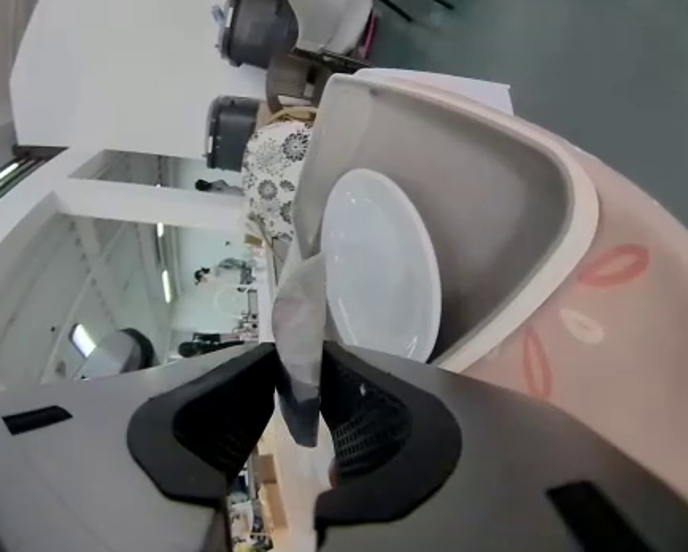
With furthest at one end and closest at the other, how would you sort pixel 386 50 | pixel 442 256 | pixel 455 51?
pixel 386 50, pixel 455 51, pixel 442 256

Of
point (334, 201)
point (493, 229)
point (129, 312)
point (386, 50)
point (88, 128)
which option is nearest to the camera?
point (493, 229)

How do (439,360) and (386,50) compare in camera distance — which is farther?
(386,50)

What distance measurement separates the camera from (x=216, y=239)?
16.530 ft

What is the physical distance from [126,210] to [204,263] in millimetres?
4189

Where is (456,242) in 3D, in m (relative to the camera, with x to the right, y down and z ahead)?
(0.060, -0.016, 0.126)

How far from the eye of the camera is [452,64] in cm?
75.7

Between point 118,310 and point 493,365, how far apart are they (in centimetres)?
439.0

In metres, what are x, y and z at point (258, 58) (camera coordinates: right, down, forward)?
(-0.504, -1.407, 1.096)

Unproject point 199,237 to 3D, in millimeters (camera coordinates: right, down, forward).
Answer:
(-3298, -797, 4816)

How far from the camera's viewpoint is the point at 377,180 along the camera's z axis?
160 millimetres

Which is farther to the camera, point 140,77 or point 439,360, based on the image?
point 140,77

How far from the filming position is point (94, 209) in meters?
1.212

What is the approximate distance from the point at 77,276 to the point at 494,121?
3.372m

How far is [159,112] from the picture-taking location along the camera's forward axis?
4.855ft

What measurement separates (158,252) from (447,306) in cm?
565.2

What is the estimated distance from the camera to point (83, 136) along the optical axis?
1275mm

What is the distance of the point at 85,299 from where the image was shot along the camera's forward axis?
1864mm

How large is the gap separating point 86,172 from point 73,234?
0.763 meters

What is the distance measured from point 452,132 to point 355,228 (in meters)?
0.104

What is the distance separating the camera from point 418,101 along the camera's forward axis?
0.134m

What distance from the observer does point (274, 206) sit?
0.734 meters

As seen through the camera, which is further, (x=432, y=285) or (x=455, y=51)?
(x=455, y=51)
